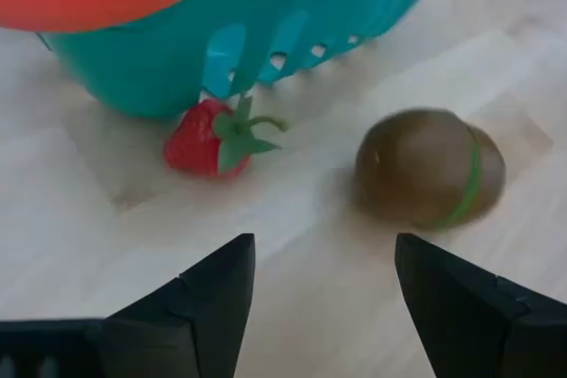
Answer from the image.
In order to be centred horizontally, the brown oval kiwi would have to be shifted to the left.
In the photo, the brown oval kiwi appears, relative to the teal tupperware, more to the right.
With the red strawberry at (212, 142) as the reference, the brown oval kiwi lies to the right in the picture.
